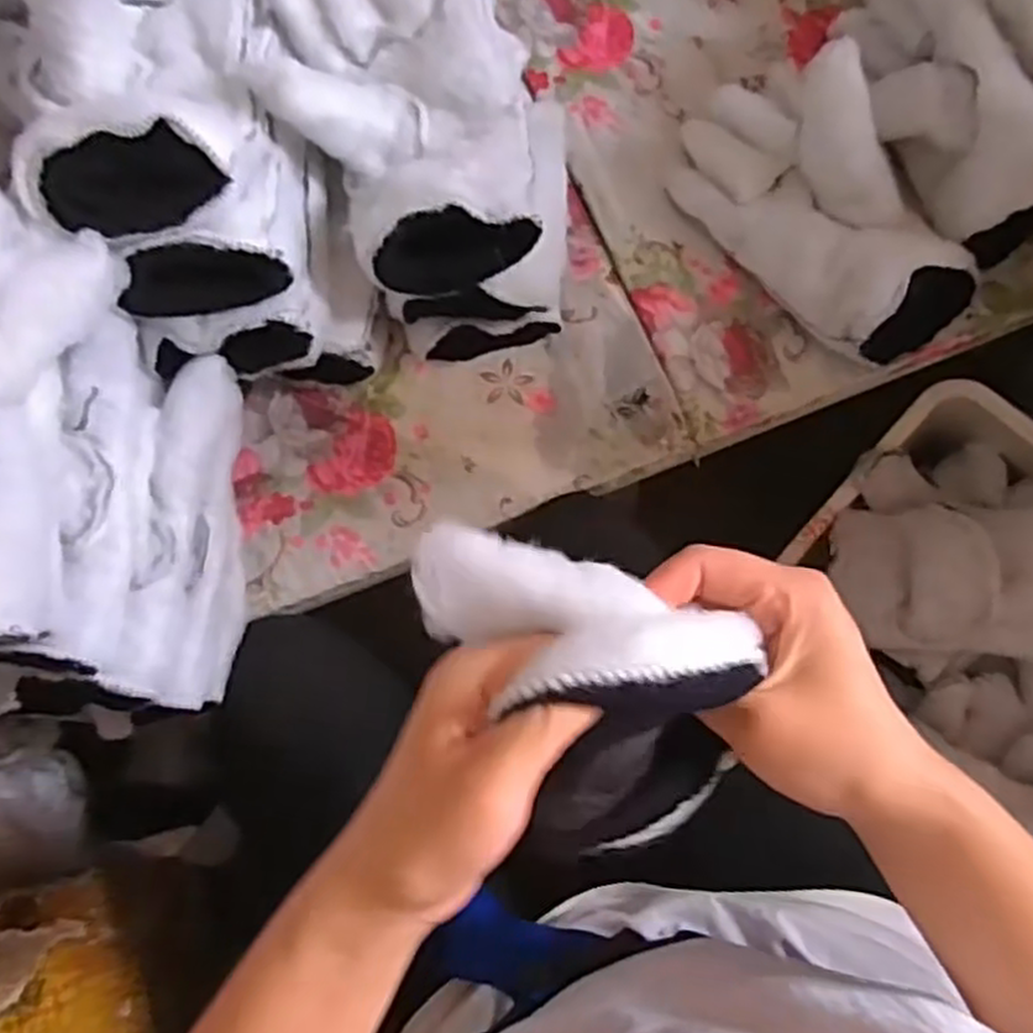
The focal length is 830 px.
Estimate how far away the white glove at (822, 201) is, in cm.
59.4
